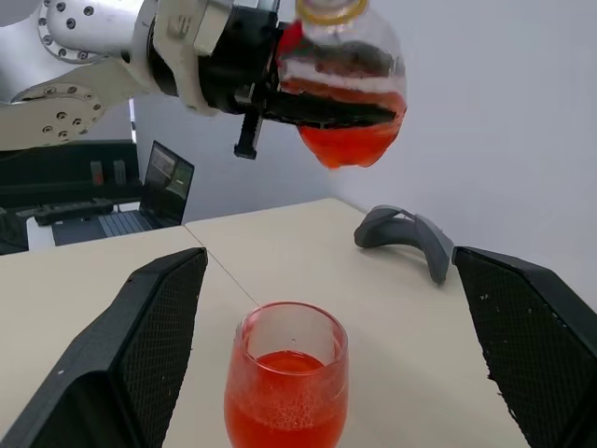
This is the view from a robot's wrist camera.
Looking at this photo, what's the depth of the little red-pink drink at (350, 142)? [centimetres] Answer in JSON.
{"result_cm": 23}
From the camera's viewpoint, is the spot at pixel (241, 24) closer in than the spot at pixel (128, 331)? Answer in JSON.
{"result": false}
I'd like the distance from the camera to the spot at pixel (533, 384). [centimetres] Answer in JSON.
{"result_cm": 7}
The spot at pixel (294, 36) farther than the spot at pixel (526, 331) by? [centimetres] Answer in JSON.
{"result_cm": 13}
